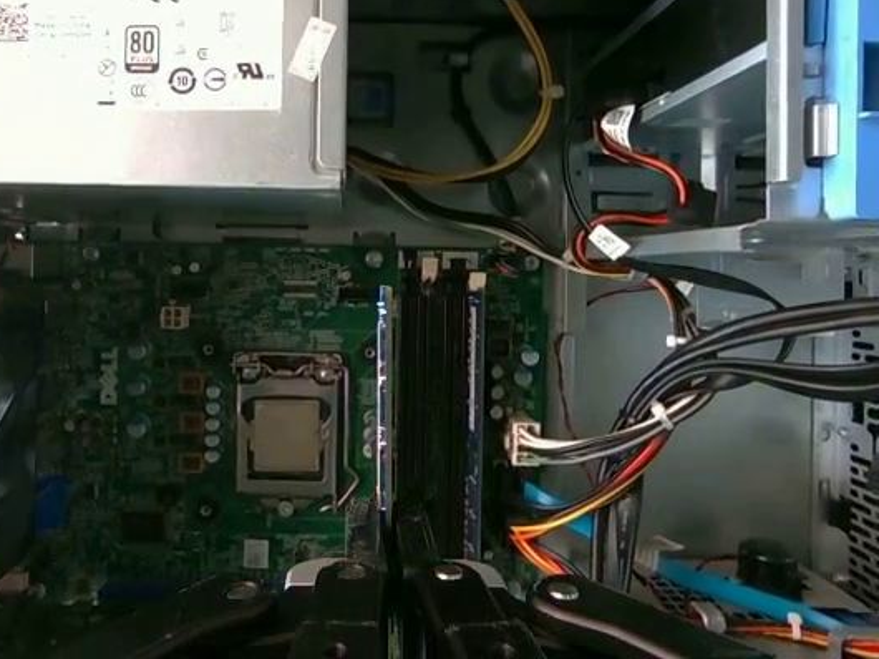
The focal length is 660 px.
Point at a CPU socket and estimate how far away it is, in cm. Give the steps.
Location: (291, 394)
Endpoints: (291, 354), (291, 497)
Size in pixels = 497 - 354 = 143 px
Actual size ≈ 6.5 cm
Distance from the camera = focal length · actual size / size in pixels = 660 · 6.5 / 143 = 30.0 cm
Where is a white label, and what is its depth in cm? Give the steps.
Location: (312, 45)
Endpoints: (301, 76), (322, 22)
Size in pixels = √((322 - 301)² + (76 - 22)²) = 58 px
Actual size ≈ 1.5 cm
Distance from the camera = focal length · actual size / size in pixels = 660 · 1.5 / 58 = 17.1 cm
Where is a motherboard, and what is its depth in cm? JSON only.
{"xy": [218, 430], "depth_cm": 30.2}
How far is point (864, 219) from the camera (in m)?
0.155
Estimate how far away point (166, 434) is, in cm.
30.4
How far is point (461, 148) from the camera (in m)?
0.314
